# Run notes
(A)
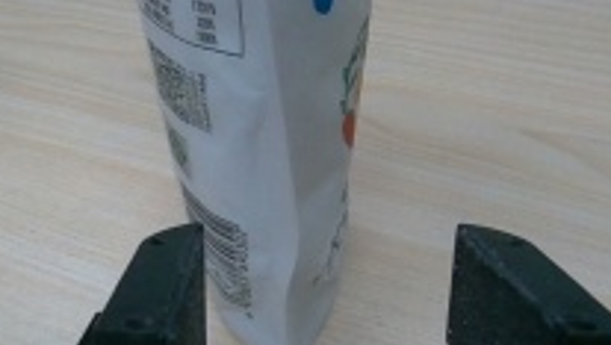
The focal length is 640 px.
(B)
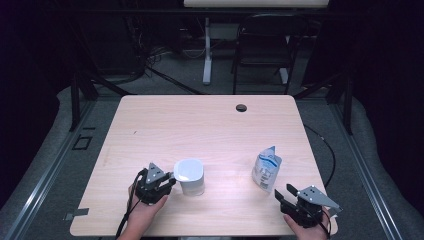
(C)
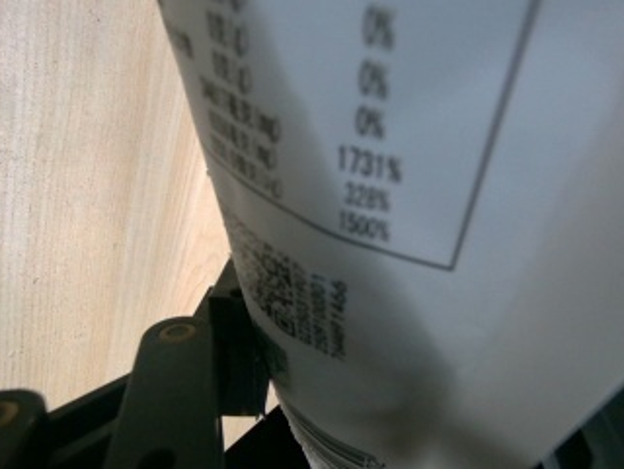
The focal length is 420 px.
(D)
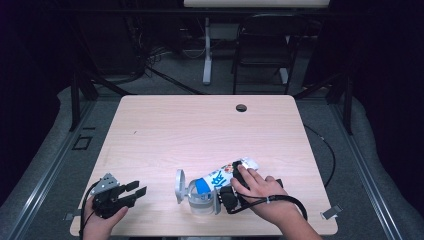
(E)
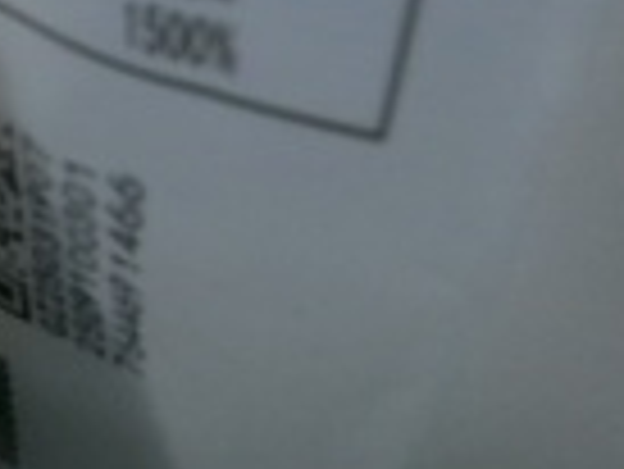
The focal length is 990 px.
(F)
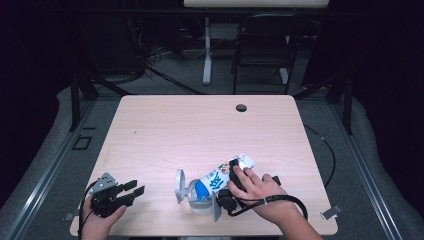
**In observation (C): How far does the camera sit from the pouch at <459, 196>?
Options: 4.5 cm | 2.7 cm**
4.5 cm

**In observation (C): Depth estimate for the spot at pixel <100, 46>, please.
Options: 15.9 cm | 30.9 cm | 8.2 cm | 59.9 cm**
15.9 cm

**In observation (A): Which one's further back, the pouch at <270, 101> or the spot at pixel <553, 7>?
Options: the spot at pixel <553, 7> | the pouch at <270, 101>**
the spot at pixel <553, 7>

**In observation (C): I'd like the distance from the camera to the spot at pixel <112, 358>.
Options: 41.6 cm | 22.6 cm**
22.6 cm

